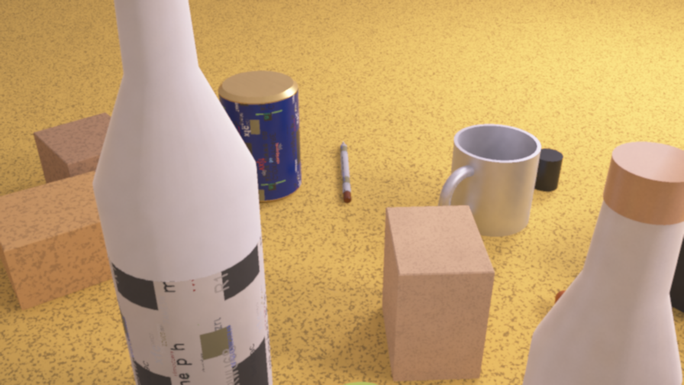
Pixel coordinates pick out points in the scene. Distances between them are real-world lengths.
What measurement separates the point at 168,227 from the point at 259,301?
76mm

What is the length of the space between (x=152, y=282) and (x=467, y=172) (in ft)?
1.087

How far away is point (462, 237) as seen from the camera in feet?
1.445

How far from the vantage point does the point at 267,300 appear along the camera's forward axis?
52.6 centimetres

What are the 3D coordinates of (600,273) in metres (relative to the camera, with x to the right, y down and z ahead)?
(0.097, 0.030, 0.251)

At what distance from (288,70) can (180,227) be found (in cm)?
69.5

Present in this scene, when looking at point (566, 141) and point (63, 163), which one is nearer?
point (63, 163)

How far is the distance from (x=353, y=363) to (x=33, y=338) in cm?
23.4

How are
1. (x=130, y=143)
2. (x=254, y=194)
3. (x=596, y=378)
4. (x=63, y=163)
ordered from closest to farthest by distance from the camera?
(x=596, y=378) → (x=130, y=143) → (x=254, y=194) → (x=63, y=163)

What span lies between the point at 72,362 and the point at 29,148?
14.39 inches

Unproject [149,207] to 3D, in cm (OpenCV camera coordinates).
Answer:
(-8.3, 0.6, 28.8)

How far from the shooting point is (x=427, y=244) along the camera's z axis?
0.434m

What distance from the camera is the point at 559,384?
26.7cm

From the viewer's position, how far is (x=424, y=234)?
44.4cm

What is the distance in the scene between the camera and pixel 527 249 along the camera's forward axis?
585 mm

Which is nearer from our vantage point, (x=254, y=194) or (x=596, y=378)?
(x=596, y=378)

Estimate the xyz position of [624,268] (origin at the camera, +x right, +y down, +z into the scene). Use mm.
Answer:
(102, 27, 243)

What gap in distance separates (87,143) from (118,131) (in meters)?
0.355

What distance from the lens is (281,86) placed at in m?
0.616

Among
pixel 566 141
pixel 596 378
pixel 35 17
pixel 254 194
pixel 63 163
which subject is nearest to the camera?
pixel 596 378

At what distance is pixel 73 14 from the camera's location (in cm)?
120.2

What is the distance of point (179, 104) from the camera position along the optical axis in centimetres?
28.5

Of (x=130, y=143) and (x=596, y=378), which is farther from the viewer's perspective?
(x=130, y=143)
